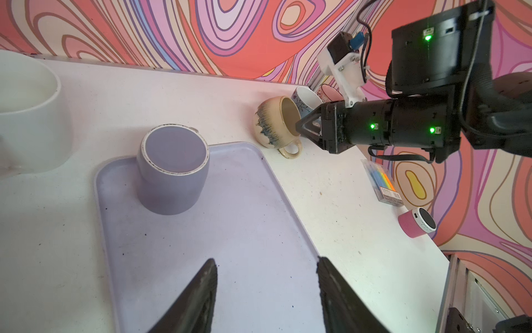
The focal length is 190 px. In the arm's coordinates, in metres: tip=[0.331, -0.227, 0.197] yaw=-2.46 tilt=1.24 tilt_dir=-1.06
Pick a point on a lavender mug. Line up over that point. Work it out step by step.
Lavender mug: at (172, 173)
Where the gripper would land: (194, 313)
Error right in the picture: about -0.066 m
Error up in the picture: about 0.104 m
Picture right, in the arm's axes = (cos(yaw), sin(yaw)) = (cos(-2.46), sin(-2.46)) = (-0.777, -0.630)
Picture up, in the arm's axes = (-sin(yaw), cos(yaw)) = (0.630, -0.777)
Move = error right * picture right + error up * picture up = -0.066 * (-0.777, -0.630) + 0.104 * (0.630, -0.777) = (0.117, -0.039) m
New position = tip + move = (0.331, -0.227) + (0.117, -0.039) = (0.448, -0.266) m
Length of the move = sqrt(0.117^2 + (-0.039)^2) = 0.123 m
Lined up before the move (within 0.02 m)? 0.123 >= 0.02, so no
